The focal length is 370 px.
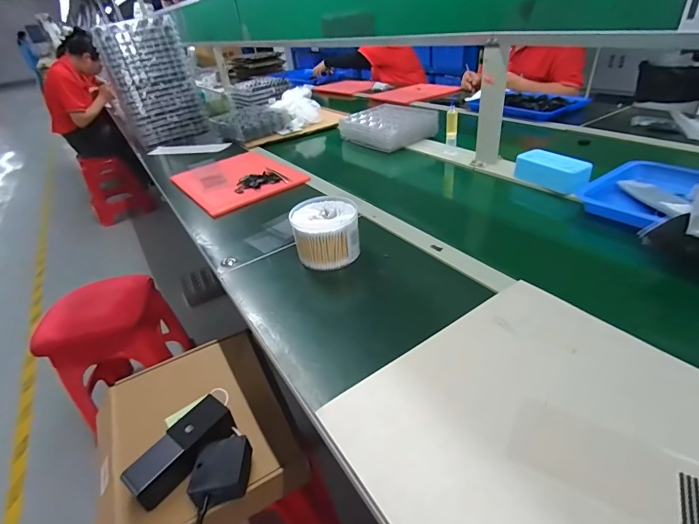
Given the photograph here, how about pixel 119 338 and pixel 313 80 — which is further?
pixel 313 80

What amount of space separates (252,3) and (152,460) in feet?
5.782

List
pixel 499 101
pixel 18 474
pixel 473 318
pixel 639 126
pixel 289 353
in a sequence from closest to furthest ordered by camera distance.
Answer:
1. pixel 473 318
2. pixel 289 353
3. pixel 499 101
4. pixel 639 126
5. pixel 18 474

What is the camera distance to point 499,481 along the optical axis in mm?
319

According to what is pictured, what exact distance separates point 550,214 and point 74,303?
1291 millimetres

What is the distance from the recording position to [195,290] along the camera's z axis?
175.1 cm

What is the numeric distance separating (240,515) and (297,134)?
3.649ft

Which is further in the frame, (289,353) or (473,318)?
(289,353)

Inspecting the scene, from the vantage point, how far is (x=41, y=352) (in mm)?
978

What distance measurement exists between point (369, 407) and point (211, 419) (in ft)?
1.018

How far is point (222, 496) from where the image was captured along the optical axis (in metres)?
0.498

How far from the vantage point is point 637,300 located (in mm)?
633

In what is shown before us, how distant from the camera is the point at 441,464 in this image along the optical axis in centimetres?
34.4

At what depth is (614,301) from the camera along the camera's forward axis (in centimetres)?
68.5

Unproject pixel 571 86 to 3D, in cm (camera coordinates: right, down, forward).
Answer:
(82.8, -65.2, 136.9)

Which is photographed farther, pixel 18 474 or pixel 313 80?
pixel 313 80

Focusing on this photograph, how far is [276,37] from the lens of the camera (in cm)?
168.3

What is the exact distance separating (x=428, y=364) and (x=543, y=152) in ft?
1.941

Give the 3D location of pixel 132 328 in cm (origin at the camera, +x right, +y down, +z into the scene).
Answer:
(-62.0, 18.9, 105.2)

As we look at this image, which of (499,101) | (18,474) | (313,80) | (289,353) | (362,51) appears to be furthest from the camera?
(313,80)

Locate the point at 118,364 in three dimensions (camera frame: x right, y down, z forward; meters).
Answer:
(-0.804, 0.357, 1.281)

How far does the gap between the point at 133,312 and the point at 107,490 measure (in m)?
0.591

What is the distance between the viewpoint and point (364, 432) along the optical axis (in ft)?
1.220
